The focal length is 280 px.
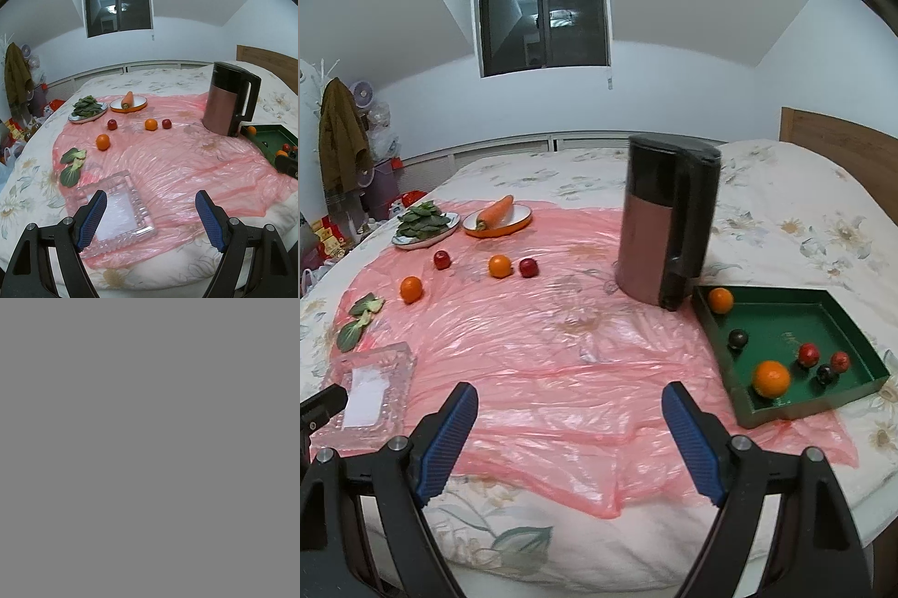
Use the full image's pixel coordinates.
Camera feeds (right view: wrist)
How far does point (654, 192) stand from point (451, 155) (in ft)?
7.01

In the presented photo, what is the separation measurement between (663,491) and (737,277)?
0.39 metres

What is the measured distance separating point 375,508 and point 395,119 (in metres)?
2.56

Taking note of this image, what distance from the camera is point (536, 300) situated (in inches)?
15.77

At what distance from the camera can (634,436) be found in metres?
0.23

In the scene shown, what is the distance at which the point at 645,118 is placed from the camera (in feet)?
5.68

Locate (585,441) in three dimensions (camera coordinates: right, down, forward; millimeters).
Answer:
(-10, 124, 225)

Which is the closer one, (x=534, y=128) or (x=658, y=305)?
(x=658, y=305)

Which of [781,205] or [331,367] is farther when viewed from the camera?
[781,205]

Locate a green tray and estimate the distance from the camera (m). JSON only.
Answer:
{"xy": [804, 322], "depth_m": 0.378}

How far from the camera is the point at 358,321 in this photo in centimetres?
34.5

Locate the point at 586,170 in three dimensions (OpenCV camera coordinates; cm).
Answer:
(-4.2, -51.8, 106.1)

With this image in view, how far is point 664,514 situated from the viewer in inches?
6.88

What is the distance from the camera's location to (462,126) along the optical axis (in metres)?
1.66

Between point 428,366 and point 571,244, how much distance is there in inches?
13.64

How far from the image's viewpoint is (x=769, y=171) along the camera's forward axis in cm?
81.0

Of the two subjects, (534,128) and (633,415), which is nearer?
(633,415)

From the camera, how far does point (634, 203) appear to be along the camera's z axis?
1.202 ft
